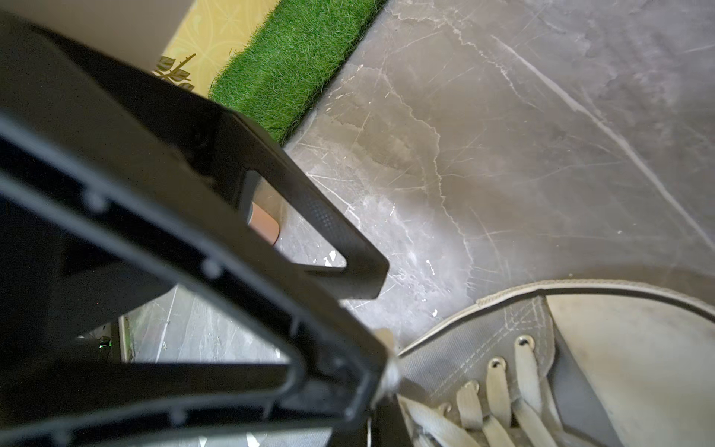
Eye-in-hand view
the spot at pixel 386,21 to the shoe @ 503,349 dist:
400mm
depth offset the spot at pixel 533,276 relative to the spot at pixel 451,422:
46mm
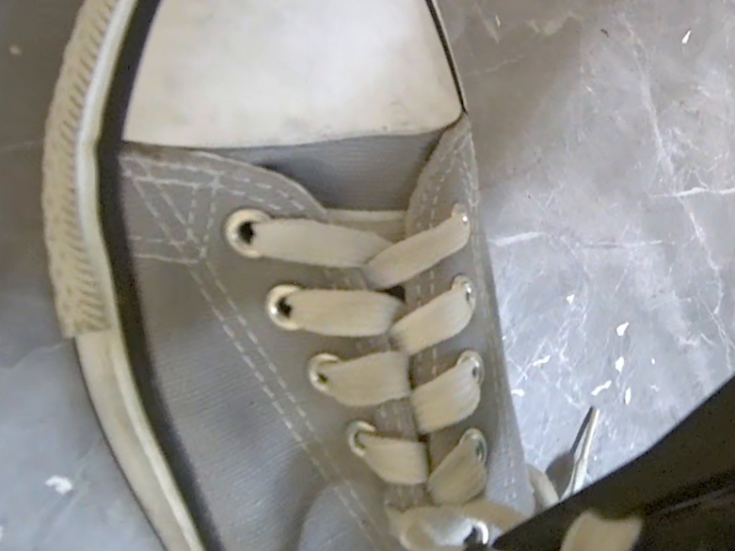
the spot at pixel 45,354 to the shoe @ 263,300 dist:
46mm
